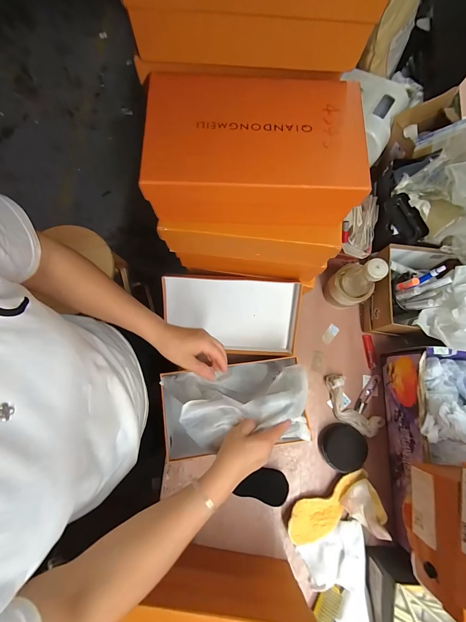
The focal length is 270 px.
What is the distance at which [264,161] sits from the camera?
533 millimetres

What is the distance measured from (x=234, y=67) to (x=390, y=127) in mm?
496

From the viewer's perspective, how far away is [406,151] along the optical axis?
2.100 feet

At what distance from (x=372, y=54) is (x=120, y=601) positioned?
1101mm

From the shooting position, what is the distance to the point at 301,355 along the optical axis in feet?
2.113

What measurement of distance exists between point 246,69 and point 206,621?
30.00 inches

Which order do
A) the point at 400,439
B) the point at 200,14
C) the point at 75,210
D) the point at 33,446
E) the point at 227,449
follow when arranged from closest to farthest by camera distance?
the point at 33,446
the point at 200,14
the point at 227,449
the point at 400,439
the point at 75,210

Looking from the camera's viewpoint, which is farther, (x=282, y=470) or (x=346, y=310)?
(x=346, y=310)

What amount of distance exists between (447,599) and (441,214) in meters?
0.682

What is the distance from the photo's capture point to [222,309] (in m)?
0.600

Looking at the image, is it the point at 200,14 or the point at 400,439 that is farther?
the point at 400,439

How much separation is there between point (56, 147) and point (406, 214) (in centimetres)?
167.8

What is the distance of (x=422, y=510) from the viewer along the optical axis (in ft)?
1.398

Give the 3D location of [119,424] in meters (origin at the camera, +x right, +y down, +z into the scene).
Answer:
(-0.167, 0.167, 0.391)

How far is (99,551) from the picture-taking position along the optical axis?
1.032ft

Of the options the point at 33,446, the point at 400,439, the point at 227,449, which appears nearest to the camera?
the point at 33,446

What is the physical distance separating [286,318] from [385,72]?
73.9 centimetres

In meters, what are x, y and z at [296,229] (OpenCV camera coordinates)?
(0.102, -0.131, 0.426)

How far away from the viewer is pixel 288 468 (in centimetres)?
58.4

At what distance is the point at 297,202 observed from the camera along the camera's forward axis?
1.194 ft

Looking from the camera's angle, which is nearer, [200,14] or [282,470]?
[200,14]

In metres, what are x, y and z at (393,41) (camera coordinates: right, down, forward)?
(0.393, -0.659, 0.652)

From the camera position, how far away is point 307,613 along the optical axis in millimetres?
403
